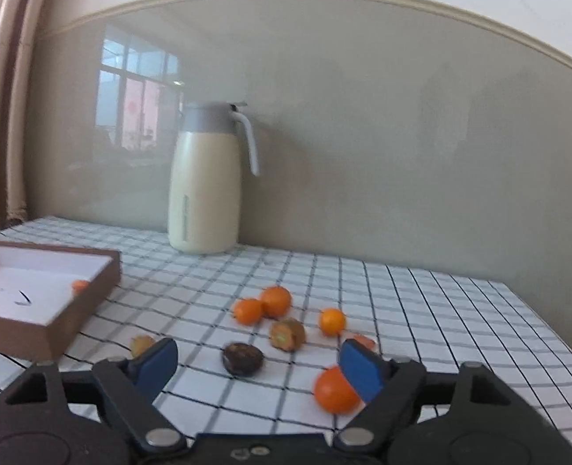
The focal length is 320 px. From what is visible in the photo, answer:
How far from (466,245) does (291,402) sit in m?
0.535

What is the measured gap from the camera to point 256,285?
0.481 metres

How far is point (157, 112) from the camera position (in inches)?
25.81

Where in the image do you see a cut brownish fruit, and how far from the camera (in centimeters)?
[287,333], 32.2 centimeters

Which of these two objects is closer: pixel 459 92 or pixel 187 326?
pixel 187 326

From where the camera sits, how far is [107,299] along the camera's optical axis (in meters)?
0.382

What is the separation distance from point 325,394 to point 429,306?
0.986 feet

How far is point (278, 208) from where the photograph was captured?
662 millimetres

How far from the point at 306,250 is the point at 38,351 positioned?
52.4 cm

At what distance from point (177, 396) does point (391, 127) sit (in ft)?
1.887

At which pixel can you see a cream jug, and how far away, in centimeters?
[205,186], 55.0 centimeters

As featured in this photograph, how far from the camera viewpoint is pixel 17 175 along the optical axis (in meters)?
0.676

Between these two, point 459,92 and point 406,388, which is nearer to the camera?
point 406,388

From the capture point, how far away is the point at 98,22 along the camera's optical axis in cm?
62.6

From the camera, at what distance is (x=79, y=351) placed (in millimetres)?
266

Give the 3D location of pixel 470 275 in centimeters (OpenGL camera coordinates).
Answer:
(39.9, -8.2, -62.7)

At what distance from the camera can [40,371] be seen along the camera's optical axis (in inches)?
2.61

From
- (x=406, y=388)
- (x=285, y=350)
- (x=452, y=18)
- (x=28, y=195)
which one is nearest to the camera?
(x=406, y=388)

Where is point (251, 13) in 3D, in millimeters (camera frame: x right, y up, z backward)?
(-62, 466, -583)

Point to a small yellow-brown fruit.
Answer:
[142,344]

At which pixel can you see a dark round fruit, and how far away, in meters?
(242, 358), 0.275 meters

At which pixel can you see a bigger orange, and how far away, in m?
(335, 391), 0.236 m
